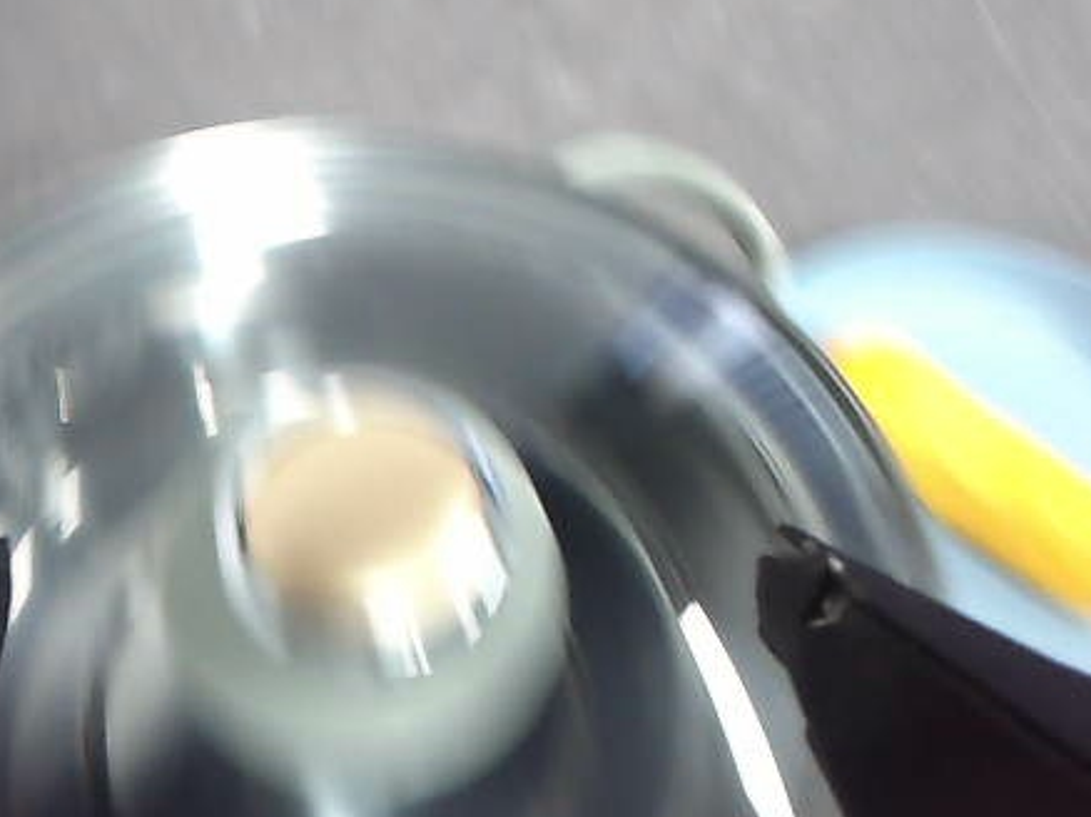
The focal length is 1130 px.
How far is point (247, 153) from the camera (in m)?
0.274
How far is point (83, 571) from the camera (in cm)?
30.2
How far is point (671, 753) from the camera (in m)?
0.281
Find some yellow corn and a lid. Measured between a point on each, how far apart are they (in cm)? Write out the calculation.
Yellow corn: pixel (997, 486), depth ≈ 36.2 cm
Lid: pixel (387, 464), depth ≈ 17.8 cm
Gap across the image ≈ 19.5 cm
Depth gap = 36.2 - 17.8 = 18.4 cm
Total distance = √(gap across the image² + depth gap²) = √(19.5² + 18.4²) = 26.8 cm
